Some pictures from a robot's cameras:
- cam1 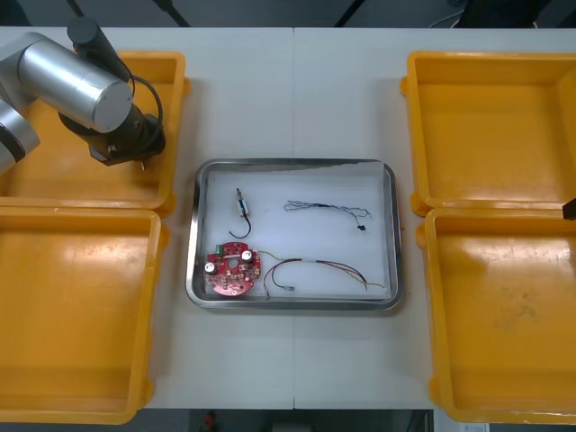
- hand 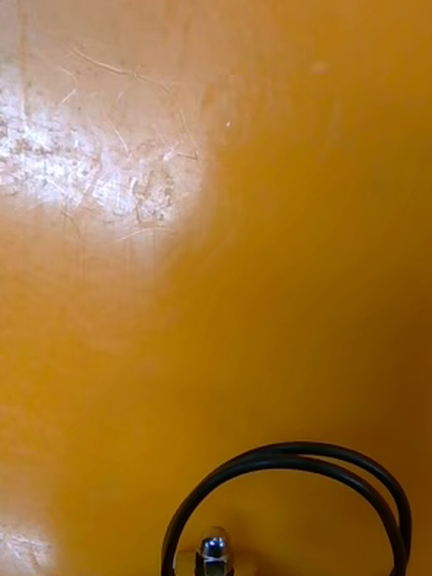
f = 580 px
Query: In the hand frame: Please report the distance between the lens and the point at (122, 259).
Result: 9.0 centimetres.
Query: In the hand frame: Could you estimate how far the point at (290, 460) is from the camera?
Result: 9.2 centimetres.
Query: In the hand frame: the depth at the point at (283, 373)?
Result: 9.2 centimetres.
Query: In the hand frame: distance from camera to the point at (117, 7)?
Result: 8.6 centimetres.
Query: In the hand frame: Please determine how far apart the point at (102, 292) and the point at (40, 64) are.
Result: 3.4 centimetres.
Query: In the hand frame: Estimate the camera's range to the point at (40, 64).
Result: 8.7 centimetres.
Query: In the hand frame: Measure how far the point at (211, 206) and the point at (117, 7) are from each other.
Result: 3.1 centimetres.
